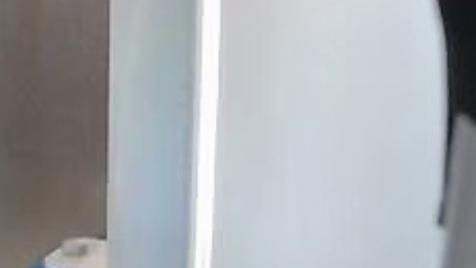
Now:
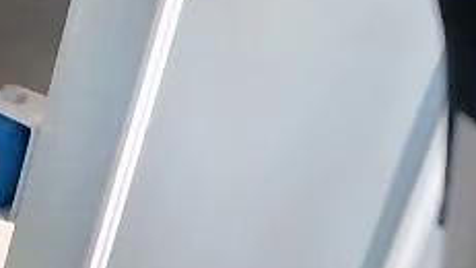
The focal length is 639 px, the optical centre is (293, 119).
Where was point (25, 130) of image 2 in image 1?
out of view
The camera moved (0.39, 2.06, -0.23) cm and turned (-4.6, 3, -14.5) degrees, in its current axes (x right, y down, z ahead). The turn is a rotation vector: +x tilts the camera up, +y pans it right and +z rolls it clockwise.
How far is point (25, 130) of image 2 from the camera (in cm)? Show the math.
Same point in image 1: out of view, so can't triangulate
Depth: about 34.1 cm
